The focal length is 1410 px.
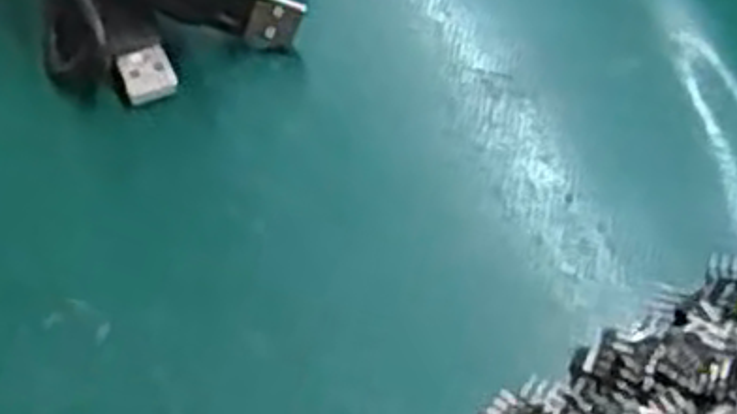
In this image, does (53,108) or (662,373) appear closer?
(662,373)

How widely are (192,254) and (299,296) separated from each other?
27 millimetres

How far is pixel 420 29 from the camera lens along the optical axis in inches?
14.83

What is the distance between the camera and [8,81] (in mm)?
364

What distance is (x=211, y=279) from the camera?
318 mm

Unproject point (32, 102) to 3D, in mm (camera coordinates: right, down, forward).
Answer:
(-83, -26, 358)

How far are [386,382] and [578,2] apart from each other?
0.422 ft

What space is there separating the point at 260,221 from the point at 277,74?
0.163ft

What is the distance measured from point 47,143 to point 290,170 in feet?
0.196

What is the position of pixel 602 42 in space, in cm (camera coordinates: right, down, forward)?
(6.1, -4.3, 36.3)

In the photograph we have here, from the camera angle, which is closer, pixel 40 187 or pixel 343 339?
pixel 343 339

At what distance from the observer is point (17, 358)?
0.306 metres

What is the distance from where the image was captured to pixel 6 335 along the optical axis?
0.309 meters

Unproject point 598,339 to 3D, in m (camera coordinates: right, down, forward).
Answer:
(0.048, 0.028, 0.293)

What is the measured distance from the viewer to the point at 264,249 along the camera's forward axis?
0.324 m

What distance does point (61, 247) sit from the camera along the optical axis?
0.325 m

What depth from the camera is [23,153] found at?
1.140 feet

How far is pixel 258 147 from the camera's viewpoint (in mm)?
346

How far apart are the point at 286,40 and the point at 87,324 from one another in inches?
3.70

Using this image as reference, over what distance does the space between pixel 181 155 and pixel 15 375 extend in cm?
6.9
